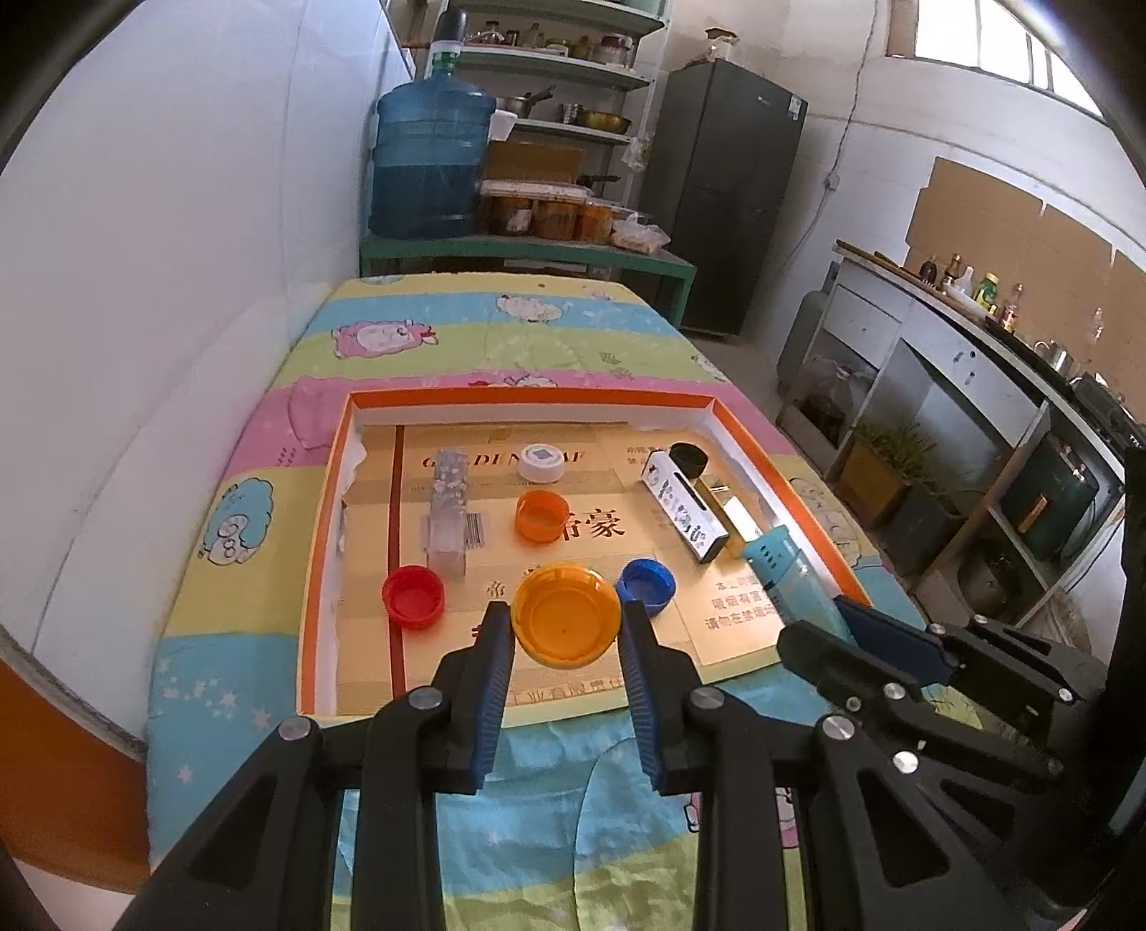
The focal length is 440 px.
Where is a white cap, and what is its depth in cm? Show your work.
Position in the image: (538, 463)
Opposite edges: (518, 463), (564, 463)
Size in the image = 564 - 518 = 46 px
Real size ~ 2.9 cm
Depth = focal length * real size / size in the image = 440 * 2.9 / 46 = 27.7 cm
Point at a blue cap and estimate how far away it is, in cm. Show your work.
Position in the image: (646, 580)
Opposite edges: (622, 571), (670, 598)
Size in the image = sqrt((670 - 622)**2 + (598 - 571)**2) = 55 px
Real size ~ 3.0 cm
Depth = focal length * real size / size in the image = 440 * 3.0 / 55 = 24.0 cm
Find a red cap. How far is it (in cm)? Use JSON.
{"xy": [412, 589], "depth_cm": 20.8}
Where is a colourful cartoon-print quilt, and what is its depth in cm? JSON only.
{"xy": [591, 851], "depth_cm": 13.6}
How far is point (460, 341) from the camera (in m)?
0.44
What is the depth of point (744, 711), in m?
0.07
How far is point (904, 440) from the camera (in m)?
1.10
